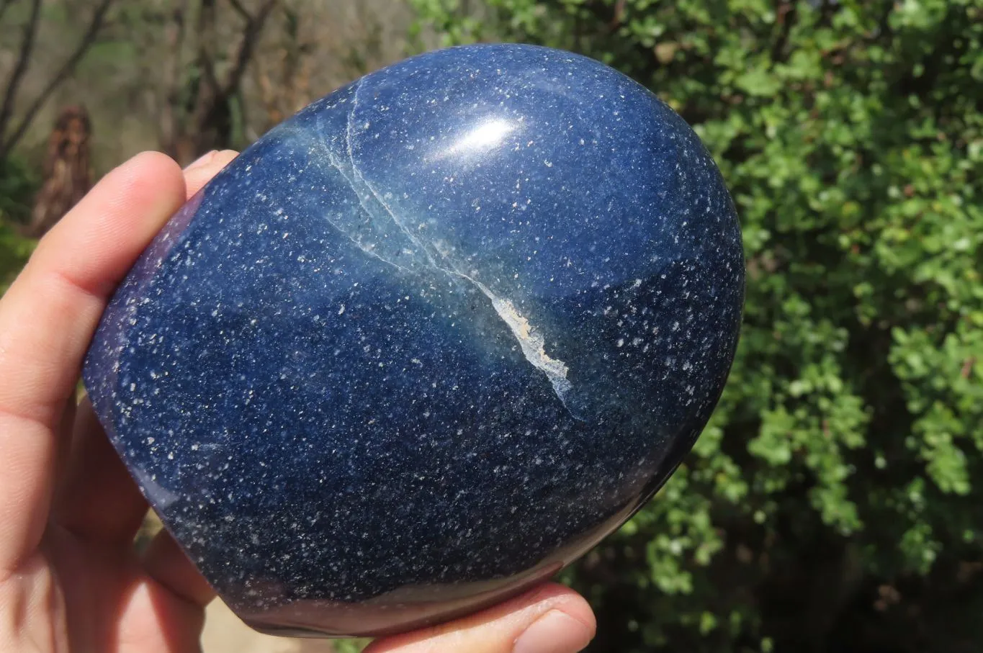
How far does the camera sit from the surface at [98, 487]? 27.4 cm
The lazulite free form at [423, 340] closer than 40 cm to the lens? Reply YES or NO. YES
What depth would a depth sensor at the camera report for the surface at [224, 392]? 22.0 cm
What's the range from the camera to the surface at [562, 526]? 22.9 cm
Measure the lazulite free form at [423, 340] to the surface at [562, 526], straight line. 4.3 cm
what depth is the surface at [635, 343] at 22.3 cm
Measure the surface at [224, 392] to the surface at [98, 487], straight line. 7.0 cm
